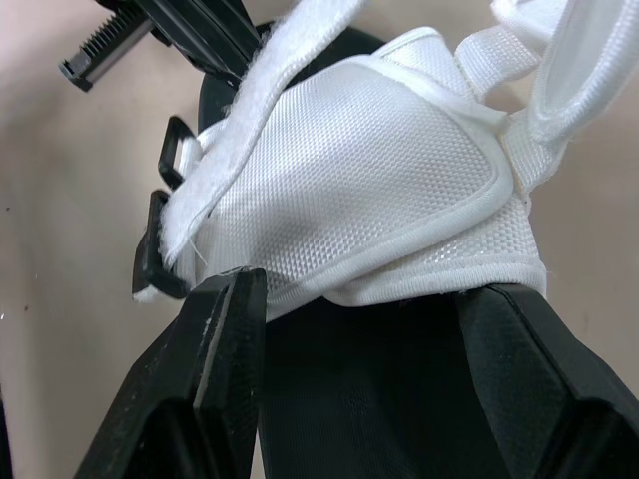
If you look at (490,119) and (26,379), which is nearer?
(490,119)

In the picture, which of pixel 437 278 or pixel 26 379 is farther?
pixel 26 379

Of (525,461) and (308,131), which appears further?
(308,131)

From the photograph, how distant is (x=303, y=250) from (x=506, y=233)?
4.8 centimetres

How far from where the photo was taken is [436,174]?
0.092 m

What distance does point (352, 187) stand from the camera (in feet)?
0.335

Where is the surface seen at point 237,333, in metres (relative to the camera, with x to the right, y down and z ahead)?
(-0.014, 0.015, 0.068)

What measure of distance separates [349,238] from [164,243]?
0.050 metres

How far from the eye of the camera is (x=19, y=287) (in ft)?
0.706

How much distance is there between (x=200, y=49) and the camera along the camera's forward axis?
129mm

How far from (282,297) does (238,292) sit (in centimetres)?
2.3

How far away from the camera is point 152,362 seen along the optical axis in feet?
0.201

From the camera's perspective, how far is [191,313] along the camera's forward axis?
70 millimetres

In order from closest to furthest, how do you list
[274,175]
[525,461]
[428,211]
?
[525,461]
[428,211]
[274,175]

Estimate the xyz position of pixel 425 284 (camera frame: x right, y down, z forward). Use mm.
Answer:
(23, 9, 85)

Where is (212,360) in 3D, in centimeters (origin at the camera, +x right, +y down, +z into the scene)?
(-1.6, 1.8, 6.0)

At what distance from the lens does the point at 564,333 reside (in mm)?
66

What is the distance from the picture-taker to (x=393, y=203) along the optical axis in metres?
0.094

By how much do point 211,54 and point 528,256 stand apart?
113mm

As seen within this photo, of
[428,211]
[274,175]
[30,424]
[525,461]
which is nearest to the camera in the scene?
[525,461]

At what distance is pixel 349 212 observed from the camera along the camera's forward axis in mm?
99

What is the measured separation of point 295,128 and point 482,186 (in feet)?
0.196

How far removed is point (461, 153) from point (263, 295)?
0.058 meters
